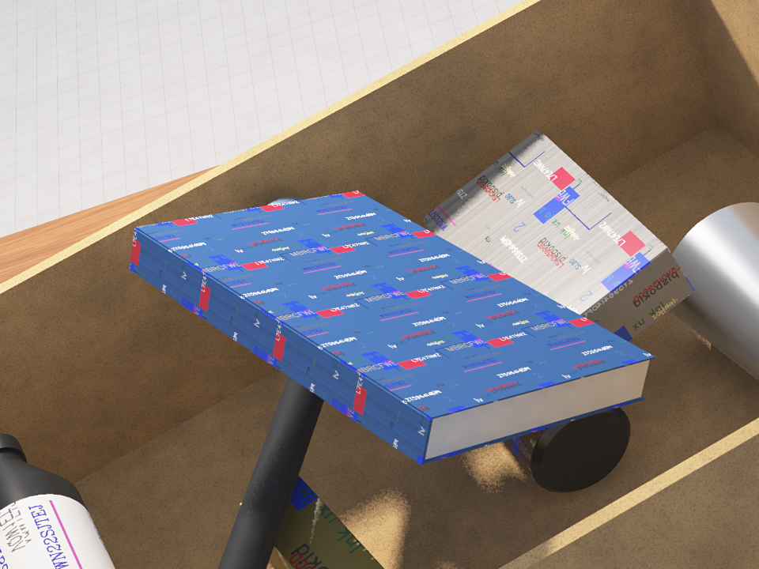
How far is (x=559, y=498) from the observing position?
3.937 ft

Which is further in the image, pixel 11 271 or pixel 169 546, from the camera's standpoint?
pixel 11 271

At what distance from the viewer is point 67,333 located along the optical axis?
4.149 feet

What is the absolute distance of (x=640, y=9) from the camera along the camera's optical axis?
4.296ft

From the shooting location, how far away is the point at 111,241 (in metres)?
1.24

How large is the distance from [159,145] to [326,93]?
0.903 feet

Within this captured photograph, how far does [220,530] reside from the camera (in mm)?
1264

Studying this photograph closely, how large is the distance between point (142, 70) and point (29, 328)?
2073mm

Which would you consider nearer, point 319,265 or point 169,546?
point 319,265

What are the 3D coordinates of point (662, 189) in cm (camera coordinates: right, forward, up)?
(19.2, 136.4, 6.5)

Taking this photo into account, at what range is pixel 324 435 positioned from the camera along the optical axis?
1.30m

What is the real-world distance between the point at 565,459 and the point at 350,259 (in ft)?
0.58

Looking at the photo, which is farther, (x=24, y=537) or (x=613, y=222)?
(x=613, y=222)

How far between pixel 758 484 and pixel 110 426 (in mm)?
490

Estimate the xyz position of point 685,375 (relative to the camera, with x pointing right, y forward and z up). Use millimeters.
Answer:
(189, 1239, -56)

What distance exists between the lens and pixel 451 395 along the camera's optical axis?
0.99m

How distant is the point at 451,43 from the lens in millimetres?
1268
